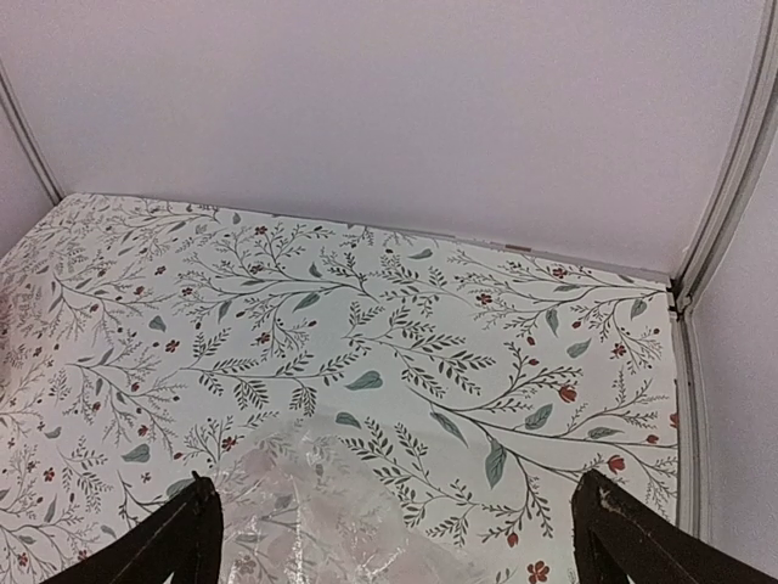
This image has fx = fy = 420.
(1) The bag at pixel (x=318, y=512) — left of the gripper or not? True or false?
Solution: True.
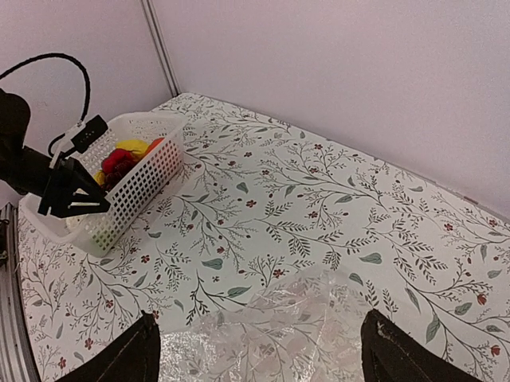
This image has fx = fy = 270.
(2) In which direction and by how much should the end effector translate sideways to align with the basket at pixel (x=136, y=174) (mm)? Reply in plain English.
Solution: It's 211 millimeters left.
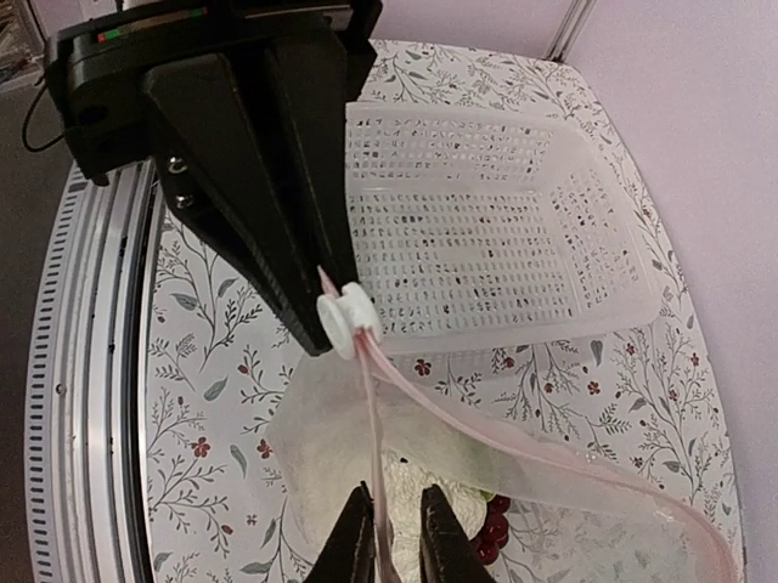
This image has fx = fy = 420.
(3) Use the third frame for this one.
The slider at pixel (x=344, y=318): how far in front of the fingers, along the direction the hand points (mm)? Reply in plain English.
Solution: Roughly 18 millimeters.
